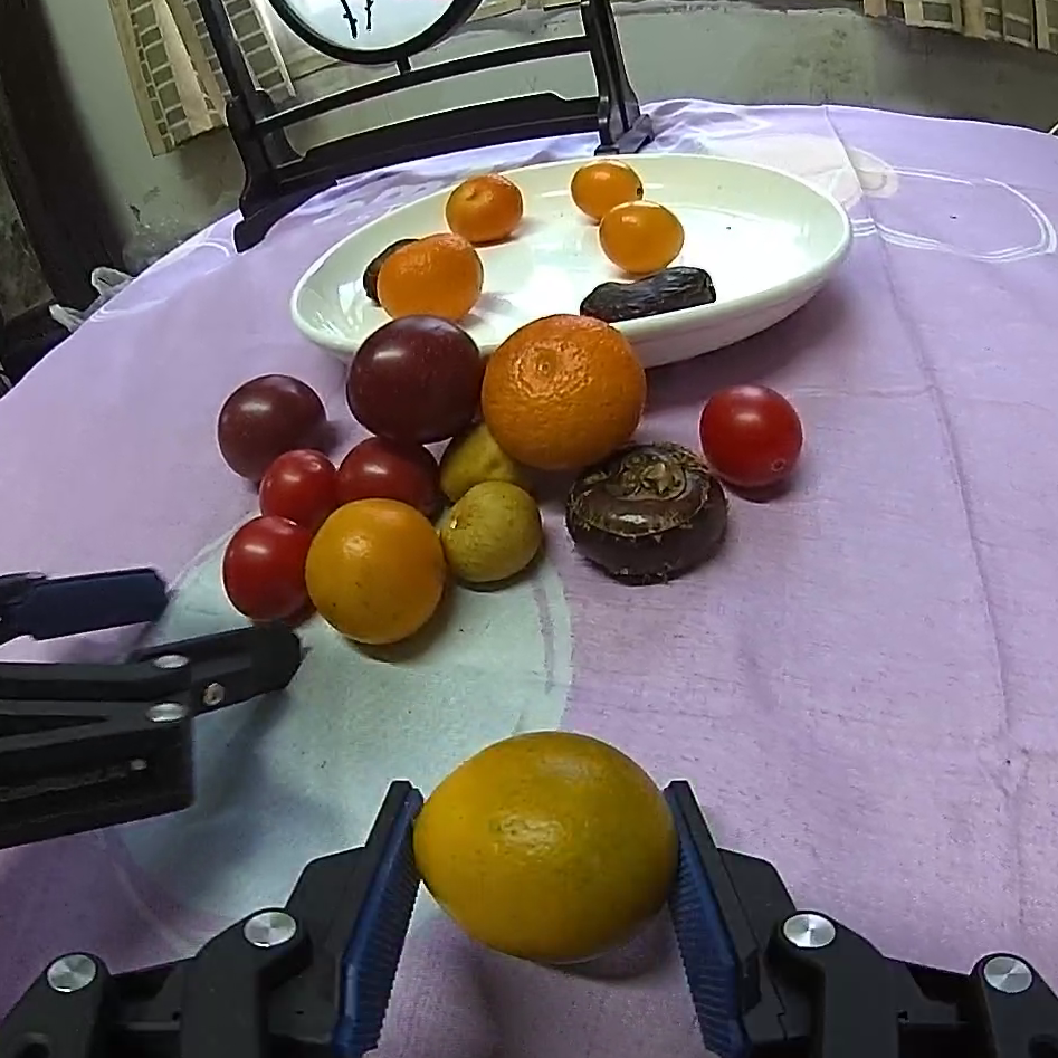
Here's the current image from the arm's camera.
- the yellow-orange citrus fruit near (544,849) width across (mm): 36
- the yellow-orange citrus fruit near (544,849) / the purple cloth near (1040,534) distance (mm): 163
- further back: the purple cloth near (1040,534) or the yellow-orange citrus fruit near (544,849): purple cloth
